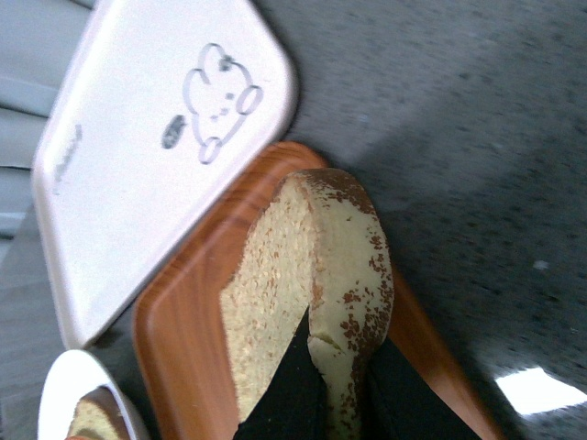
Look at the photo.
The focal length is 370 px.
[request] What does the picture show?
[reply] A dark gripper holds a piece of bread over a brown tray, beside a white tray with a cartoon animal drawing and a white bowl on a dark speckled surface.
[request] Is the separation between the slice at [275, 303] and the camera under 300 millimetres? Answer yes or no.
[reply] yes
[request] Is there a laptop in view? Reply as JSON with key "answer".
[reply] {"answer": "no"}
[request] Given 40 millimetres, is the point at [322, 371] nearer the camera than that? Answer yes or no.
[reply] no
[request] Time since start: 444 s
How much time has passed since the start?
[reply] 444 seconds
